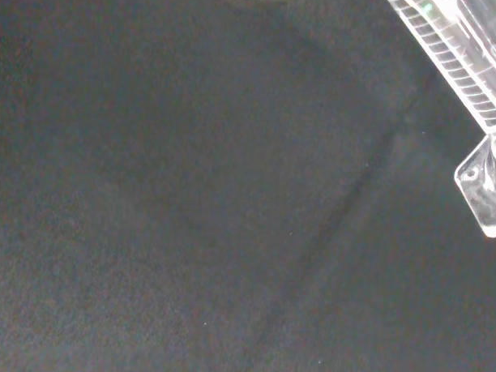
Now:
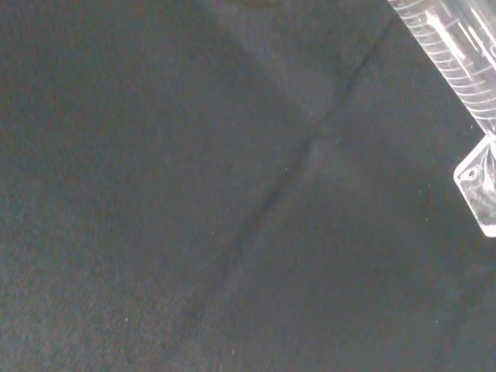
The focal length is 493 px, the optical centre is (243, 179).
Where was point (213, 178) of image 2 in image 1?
[287, 176]
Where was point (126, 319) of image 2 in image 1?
[205, 324]
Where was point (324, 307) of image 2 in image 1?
[420, 316]
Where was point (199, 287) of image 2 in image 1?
[279, 291]
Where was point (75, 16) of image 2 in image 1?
[143, 20]
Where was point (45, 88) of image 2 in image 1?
[117, 92]
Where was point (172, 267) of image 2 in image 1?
[249, 270]
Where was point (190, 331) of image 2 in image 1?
[271, 339]
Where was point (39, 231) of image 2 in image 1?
[116, 233]
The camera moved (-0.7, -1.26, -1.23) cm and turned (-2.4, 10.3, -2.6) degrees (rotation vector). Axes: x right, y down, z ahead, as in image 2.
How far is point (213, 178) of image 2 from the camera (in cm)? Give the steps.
Same point in image 1: (287, 176)
Lens distortion: small
With the camera's turn undone = (287, 176) rotated by (2.4, -10.3, 2.6) degrees = (199, 155)
Shift in y = 155 - 178 = -23 px
Pixels from centre = 155 - 179 = -24 px
Depth = (focal length * move down - pixels from centre * move ahead) / shift = (493 * (-1.26) - (-24) * (-1.23)) / (-23) = (-621.18 - 29.52) / (-23) = -650.7 / (-23) = 28.3 cm
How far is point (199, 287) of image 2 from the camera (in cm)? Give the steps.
Same point in image 1: (279, 291)
Lens distortion: small
With the camera's turn undone = (279, 291) rotated by (2.4, -10.3, 2.6) degrees = (186, 269)
Shift in y = 269 - 287 = -18 px
Pixels from centre = 269 - 179 = 90 px
Depth = (focal length * move down - pixels from centre * move ahead) / shift = (493 * (-1.26) - 90 * (-1.23)) / (-18) = (-621.18 - (-110.7)) / (-18) = -510.48 / (-18) = 28.4 cm
